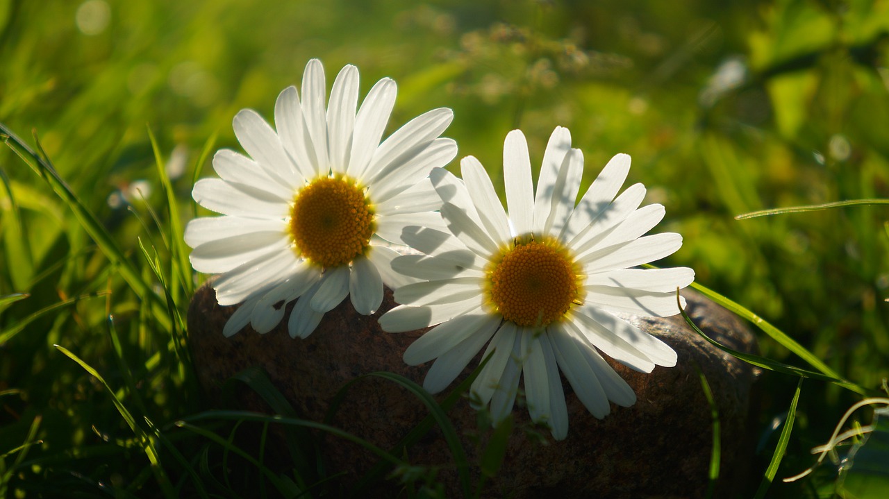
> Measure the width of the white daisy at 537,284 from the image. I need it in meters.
About 0.054 m.
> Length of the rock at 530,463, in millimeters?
About 105 mm.
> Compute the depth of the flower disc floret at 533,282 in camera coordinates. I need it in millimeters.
About 146 mm.
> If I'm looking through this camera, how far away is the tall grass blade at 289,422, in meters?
About 0.134 m.
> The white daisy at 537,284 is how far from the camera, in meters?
About 0.145 m.
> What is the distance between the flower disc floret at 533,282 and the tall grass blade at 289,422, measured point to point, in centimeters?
About 4.8 cm.
